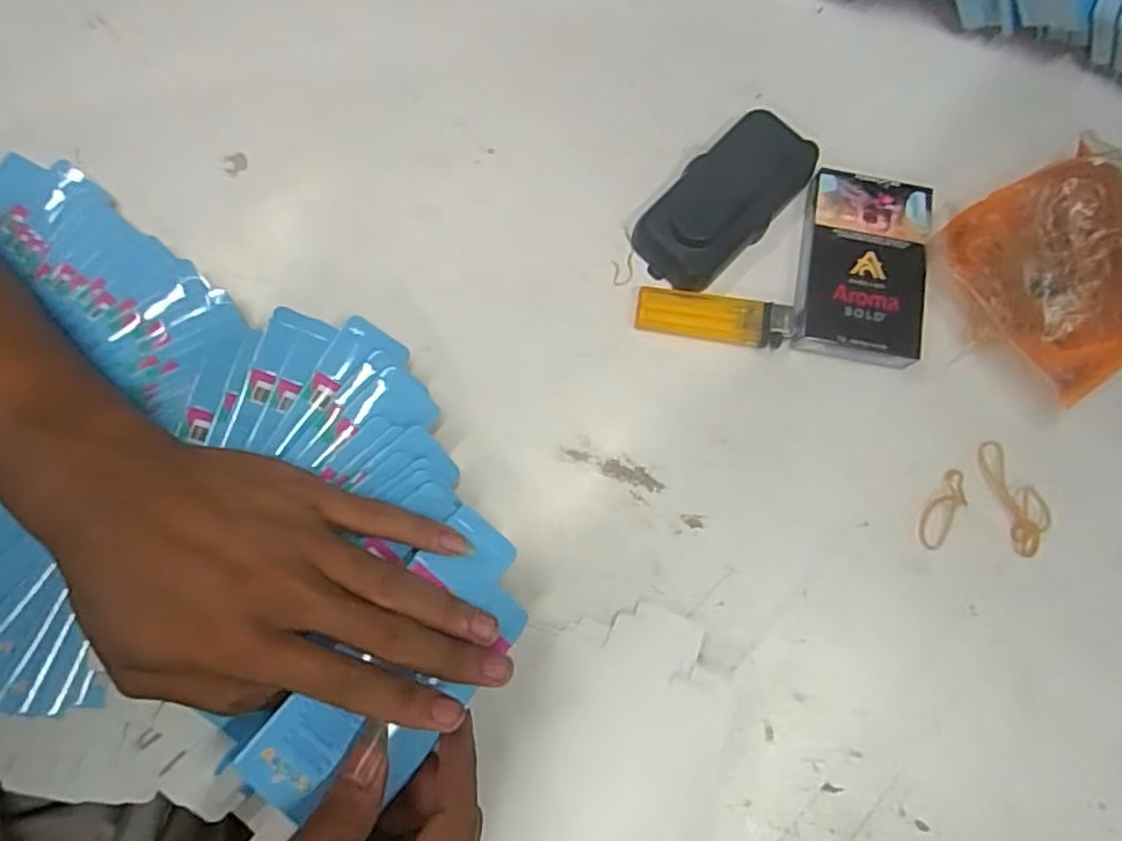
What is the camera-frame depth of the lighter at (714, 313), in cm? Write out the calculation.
Edge pixels: (636, 306), (793, 330)
True size parallel to the image plane ≈ 8.3 cm
Size in the image = √((793 − 636)² + (330 − 306)²) = 159 px
Focal length ≈ 680 px
Depth = focal length × true size / size in the image = 680 × 8.3 / 159 = 35.5 cm
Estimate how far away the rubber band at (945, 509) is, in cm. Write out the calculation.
Edge pixels: (963, 474), (921, 546)
True size parallel to the image plane ≈ 4.1 cm
Size in the image = √((963 − 921)² + (546 − 474)²) = 83 px
Depth = focal length × true size / size in the image = 680 × 4.1 / 83 = 33.6 cm
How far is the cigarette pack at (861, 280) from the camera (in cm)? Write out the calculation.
Edge pixels: (874, 176), (853, 360)
True size parallel to the image plane ≈ 9.7 cm
Size in the image = √((874 − 853)² + (360 − 176)²) = 185 px
Depth = focal length × true size / size in the image = 680 × 9.7 / 185 = 35.7 cm
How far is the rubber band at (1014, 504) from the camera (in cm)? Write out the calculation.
Edge pixels: (986, 441), (1034, 556)
True size parallel to the image plane ≈ 6.3 cm
Size in the image = √((1034 − 986)² + (556 − 441)²) = 125 px
Depth = focal length × true size / size in the image = 680 × 6.3 / 125 = 34.3 cm
